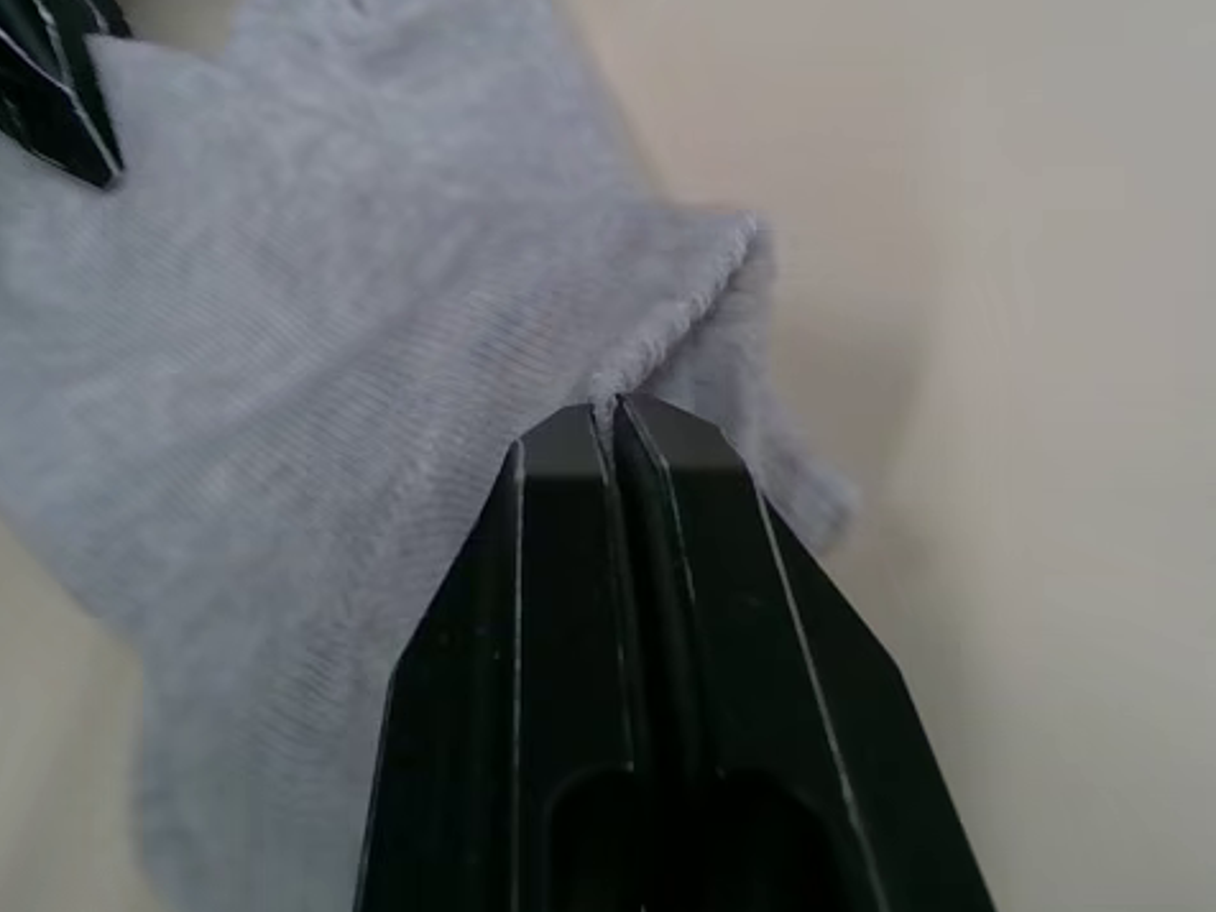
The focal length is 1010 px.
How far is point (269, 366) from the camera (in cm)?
14.6
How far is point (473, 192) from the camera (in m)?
0.15
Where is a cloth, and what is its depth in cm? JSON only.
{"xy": [236, 381], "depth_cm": 14.7}
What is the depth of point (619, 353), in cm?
11.0
